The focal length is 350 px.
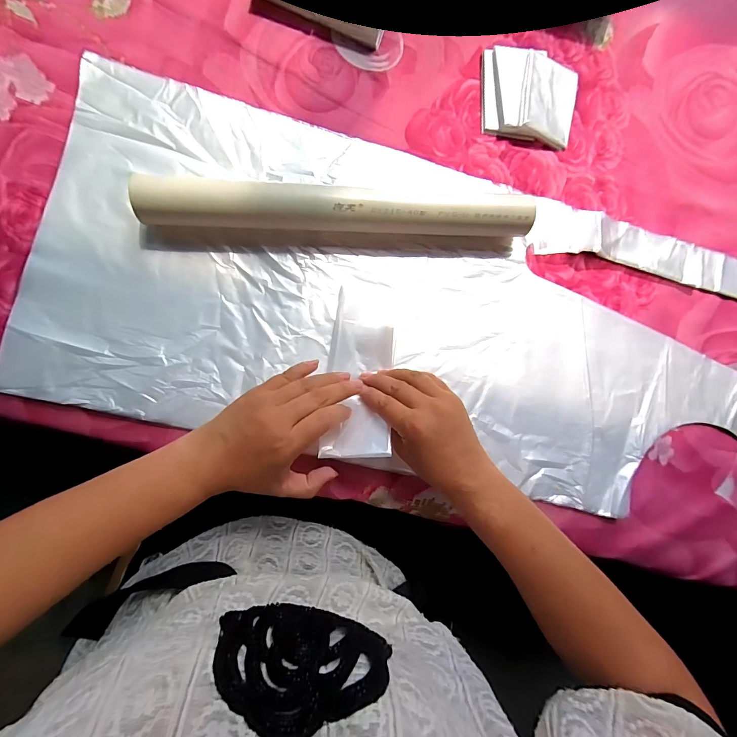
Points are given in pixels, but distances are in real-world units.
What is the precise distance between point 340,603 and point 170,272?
32.3 cm

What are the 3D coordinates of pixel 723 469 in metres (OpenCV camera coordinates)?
(0.387, 0.111, 0.387)

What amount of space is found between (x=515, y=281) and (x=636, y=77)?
275 mm

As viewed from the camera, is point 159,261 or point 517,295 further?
point 517,295

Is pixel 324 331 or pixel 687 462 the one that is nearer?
pixel 324 331

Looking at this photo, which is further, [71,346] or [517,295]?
[517,295]

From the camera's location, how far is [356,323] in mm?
340

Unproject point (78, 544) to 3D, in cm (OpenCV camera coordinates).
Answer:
(-18.1, 11.0, 22.1)

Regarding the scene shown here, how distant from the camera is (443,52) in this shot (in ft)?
1.196

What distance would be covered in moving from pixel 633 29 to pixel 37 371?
2.294 feet

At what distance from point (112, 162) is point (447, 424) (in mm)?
371

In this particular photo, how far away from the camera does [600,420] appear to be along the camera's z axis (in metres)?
0.370

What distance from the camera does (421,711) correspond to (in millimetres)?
193

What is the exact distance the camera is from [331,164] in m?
0.345

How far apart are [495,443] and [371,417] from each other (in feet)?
0.443

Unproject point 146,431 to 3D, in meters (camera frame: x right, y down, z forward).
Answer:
(-0.205, 0.058, 0.327)

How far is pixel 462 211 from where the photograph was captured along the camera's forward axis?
1.062 feet

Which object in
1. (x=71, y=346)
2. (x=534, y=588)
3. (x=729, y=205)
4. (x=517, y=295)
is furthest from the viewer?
(x=729, y=205)

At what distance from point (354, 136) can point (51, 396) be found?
14.37 inches

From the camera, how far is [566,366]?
0.371 meters

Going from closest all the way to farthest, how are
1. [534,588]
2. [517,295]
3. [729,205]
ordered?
[534,588] < [517,295] < [729,205]

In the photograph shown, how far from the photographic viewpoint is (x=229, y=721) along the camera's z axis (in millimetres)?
170

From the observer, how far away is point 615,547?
367 mm
